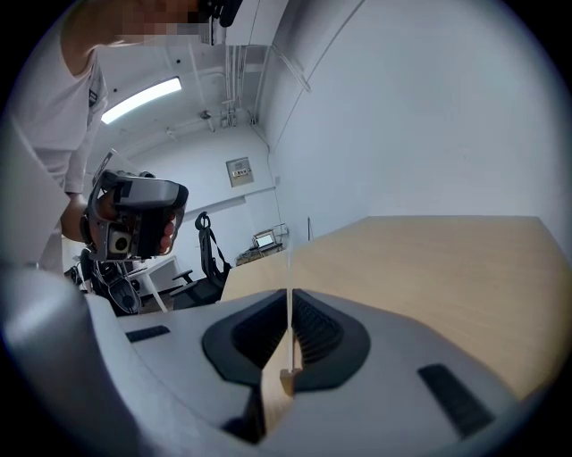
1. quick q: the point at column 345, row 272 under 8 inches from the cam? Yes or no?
no
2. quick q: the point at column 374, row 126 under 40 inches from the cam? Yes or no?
yes
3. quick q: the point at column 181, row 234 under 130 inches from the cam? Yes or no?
yes
